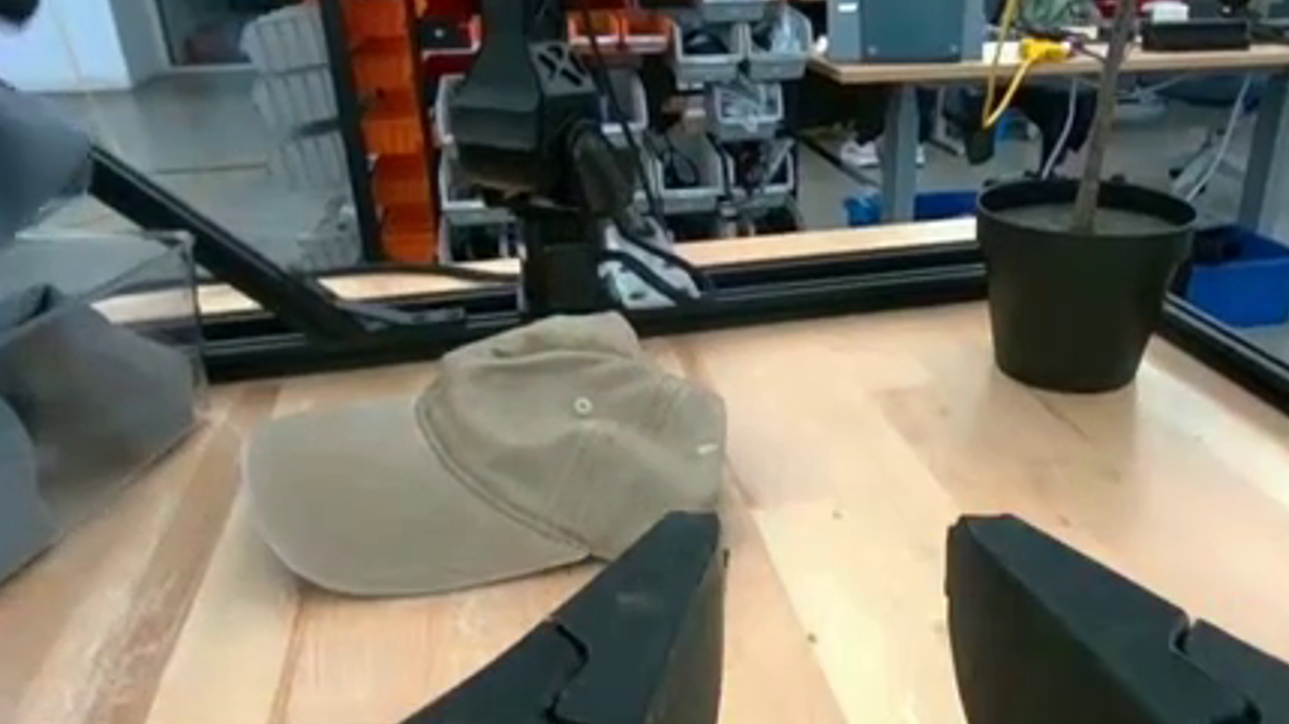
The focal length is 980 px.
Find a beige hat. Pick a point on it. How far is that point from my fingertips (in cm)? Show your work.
Where the fingertips would meet: at (835, 531), depth: about 10.9 cm
Beige hat: at (473, 485), depth: about 40.0 cm
Ahead = object depth - fingertip depth = 40.0 - 10.9 = 29.1 cm
Right of the fingertips: about -12.0 cm
Down from the fingertips: about 3.1 cm
Total distance = sqrt(ahead^2 + right^2 + down^2) = sqrt(29.1^2 + (-12.0)^2 + 3.1^2) = 31.6 cm
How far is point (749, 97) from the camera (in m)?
2.008
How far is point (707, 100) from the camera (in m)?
2.012
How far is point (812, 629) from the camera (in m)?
0.368
